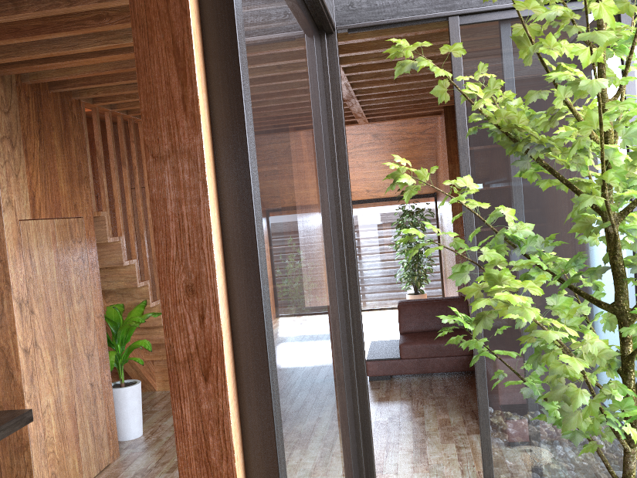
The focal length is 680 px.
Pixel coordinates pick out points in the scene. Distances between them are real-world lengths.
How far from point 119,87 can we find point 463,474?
118 inches

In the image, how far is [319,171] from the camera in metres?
2.66

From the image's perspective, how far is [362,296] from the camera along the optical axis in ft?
31.5

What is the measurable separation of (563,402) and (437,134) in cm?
606

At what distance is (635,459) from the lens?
209 cm

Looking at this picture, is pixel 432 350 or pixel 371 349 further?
pixel 371 349

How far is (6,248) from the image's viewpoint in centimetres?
338

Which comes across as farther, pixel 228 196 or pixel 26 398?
pixel 26 398

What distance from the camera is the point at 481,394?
314cm

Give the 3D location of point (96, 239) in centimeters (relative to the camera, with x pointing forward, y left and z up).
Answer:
(454, 148, -1)

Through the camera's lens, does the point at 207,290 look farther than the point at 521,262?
No

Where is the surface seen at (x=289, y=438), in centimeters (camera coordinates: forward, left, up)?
(165, 7, -48)

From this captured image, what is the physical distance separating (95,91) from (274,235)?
2954mm

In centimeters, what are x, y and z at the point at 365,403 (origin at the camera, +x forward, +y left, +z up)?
(320, -22, -77)

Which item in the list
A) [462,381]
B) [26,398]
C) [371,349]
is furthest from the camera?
[371,349]

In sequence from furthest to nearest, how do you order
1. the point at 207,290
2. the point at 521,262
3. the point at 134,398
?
1. the point at 134,398
2. the point at 521,262
3. the point at 207,290

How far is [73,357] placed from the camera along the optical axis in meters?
3.93

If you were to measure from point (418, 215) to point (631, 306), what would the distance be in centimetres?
615

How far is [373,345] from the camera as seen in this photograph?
628cm

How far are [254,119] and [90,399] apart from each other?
3.08 metres

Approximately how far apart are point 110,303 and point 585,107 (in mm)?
3785

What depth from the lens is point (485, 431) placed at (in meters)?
3.15

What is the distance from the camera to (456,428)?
4375 millimetres
